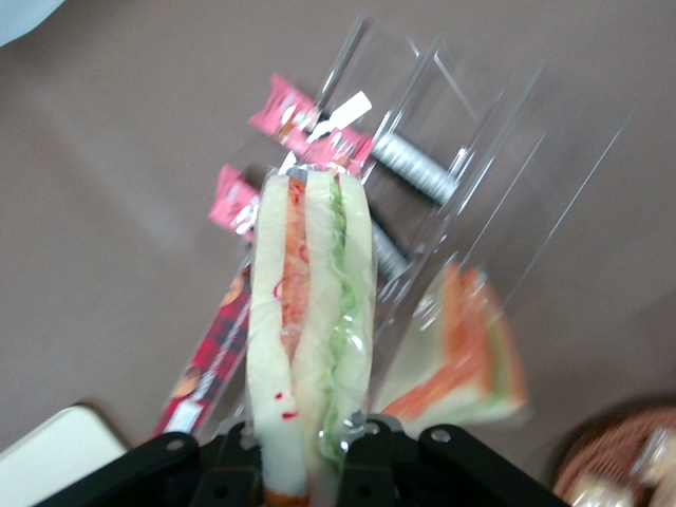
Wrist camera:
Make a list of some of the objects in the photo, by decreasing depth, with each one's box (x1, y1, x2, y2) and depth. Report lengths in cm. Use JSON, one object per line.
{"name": "white plastic object", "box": [0, 406, 128, 507], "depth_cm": 55.5}
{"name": "brown woven basket", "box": [555, 405, 676, 507], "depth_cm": 45.8}
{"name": "clear plastic tray", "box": [316, 15, 420, 134], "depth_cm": 44.7}
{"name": "plastic wrapped snack", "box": [209, 165, 259, 241], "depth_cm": 41.9}
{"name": "red plaid snack packet", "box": [154, 266, 251, 436], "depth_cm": 40.6}
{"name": "plastic wrapped snack", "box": [374, 261, 527, 437], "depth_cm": 24.5}
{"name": "plastic wrapped snack", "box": [246, 169, 375, 507], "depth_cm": 13.4}

